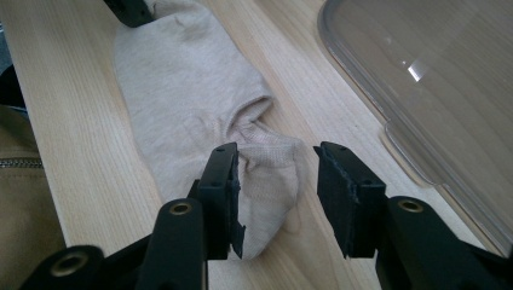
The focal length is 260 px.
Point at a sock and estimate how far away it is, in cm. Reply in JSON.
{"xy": [192, 109], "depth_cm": 16.8}
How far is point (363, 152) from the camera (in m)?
0.15
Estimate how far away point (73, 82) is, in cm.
18.4
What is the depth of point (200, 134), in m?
0.16
